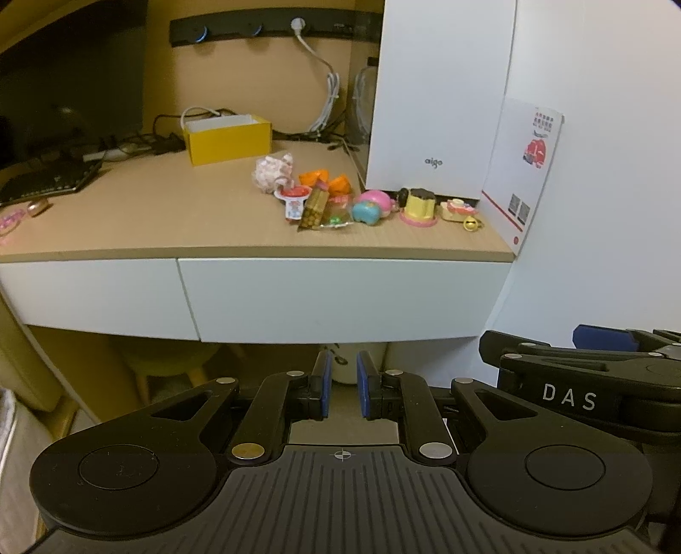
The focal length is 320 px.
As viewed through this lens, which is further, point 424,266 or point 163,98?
point 163,98

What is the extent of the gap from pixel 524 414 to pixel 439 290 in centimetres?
40.8

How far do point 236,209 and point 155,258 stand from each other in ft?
0.48

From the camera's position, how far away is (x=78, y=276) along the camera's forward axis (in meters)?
0.35

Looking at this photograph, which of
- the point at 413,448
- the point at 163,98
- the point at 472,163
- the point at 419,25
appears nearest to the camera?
the point at 413,448

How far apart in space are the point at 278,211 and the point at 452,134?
30.8 cm

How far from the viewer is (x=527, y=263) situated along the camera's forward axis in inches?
16.92

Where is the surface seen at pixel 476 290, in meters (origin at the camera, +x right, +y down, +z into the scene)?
(0.207, 0.008, 0.481)

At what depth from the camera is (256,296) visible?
428 millimetres

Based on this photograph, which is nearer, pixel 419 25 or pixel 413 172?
pixel 419 25

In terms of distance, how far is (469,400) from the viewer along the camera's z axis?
7.9 cm

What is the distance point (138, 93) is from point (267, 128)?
36.9 centimetres

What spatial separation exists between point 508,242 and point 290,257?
337 millimetres

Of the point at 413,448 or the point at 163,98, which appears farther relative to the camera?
the point at 163,98

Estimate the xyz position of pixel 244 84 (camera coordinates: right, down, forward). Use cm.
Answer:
(-28.0, -55.0, 70.8)

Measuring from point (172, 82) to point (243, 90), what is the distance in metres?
0.22

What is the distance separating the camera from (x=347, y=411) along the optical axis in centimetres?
101.6

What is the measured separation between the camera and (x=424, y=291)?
1.524 feet

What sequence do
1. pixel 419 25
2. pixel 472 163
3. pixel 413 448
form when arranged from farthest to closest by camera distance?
1. pixel 472 163
2. pixel 419 25
3. pixel 413 448

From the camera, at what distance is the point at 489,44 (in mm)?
362

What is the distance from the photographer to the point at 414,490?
49mm

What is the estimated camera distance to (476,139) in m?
0.47

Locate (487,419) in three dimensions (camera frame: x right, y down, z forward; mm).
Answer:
(35, 33, 68)
